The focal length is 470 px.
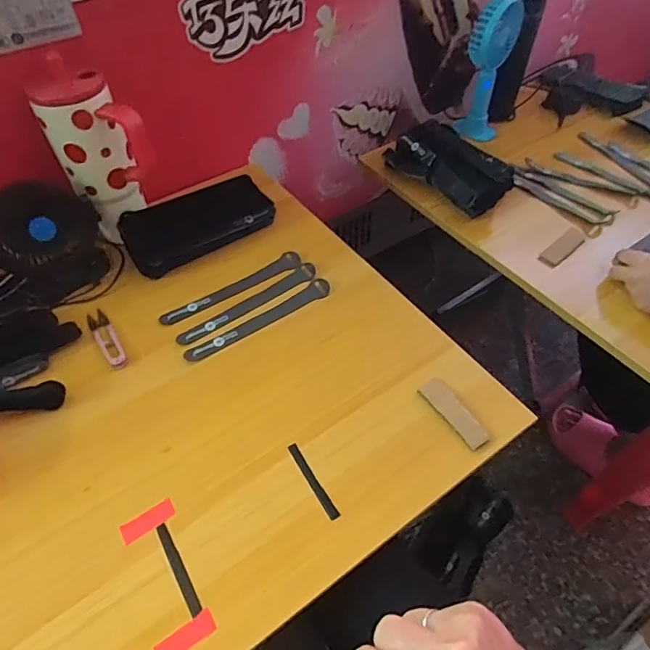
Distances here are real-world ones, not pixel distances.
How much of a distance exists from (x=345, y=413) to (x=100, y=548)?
0.261 m

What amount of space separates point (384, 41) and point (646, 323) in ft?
1.929

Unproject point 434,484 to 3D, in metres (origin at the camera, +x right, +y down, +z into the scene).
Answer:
(0.105, 0.153, 0.450)

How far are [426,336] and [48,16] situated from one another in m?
0.560

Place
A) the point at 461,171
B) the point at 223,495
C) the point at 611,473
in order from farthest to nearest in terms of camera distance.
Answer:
the point at 611,473 → the point at 461,171 → the point at 223,495

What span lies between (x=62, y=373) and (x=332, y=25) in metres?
0.619

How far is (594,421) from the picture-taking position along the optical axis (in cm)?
103.2

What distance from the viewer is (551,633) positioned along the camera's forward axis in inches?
33.78

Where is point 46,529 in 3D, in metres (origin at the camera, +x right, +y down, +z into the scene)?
(-0.257, 0.188, 0.434)

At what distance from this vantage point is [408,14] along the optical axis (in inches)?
29.95

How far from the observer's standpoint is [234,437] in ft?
1.599

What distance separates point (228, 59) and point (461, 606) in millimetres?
699

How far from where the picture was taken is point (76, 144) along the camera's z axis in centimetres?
55.7

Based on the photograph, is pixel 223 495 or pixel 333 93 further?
pixel 333 93

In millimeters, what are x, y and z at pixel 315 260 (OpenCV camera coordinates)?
(-12, -88, 640)

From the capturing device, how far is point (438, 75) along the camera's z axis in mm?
900

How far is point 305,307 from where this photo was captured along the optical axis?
0.592m

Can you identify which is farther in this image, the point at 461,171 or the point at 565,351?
the point at 565,351

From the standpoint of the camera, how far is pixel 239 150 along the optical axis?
77.1 centimetres

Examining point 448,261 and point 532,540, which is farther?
point 448,261

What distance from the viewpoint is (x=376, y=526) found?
0.429 meters

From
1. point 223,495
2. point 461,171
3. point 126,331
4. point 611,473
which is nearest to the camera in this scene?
point 223,495

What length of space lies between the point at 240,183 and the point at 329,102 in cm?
23.8
